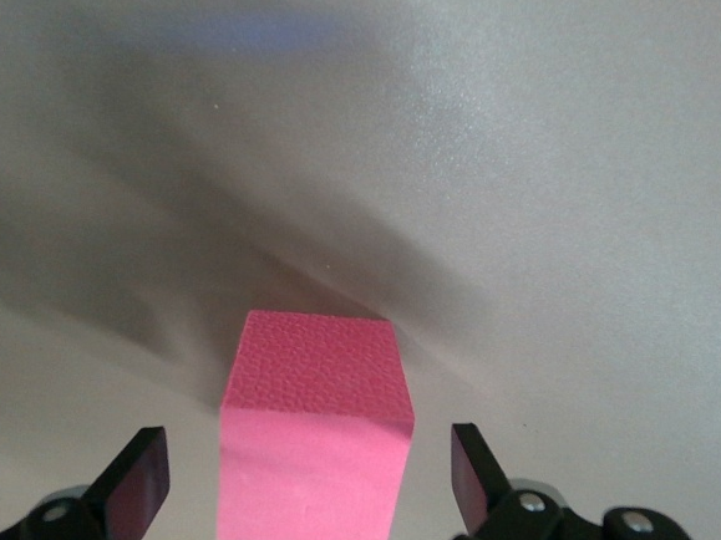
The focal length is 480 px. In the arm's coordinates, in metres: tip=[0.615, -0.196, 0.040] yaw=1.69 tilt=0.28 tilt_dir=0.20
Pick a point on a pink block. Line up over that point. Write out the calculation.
Pink block: pixel (316, 408)
Spot straight below the gripper: (311, 431)
Error right in the image ≈ 0.002 m
Error up in the image ≈ 0.020 m
Image right, in the arm's axes = (cos(yaw), sin(yaw)) = (cos(1.69), sin(1.69)) = (-0.119, 0.993)
Image up, in the arm's axes = (-sin(yaw), cos(yaw)) = (-0.993, -0.119)
Move = error right · image right + error up · image up = 0.002 · (-0.119, 0.993) + 0.020 · (-0.993, -0.119) = (-0.020, 0.000) m
Target = tip + move = (0.615, -0.196) + (-0.020, 0.000) = (0.595, -0.196) m
Length of the move = √((-0.020)² + 0.000²) = 0.02000 m
Lined up to begin with (within 0.02 m)? 0.02000 ≥ 0.02, so no
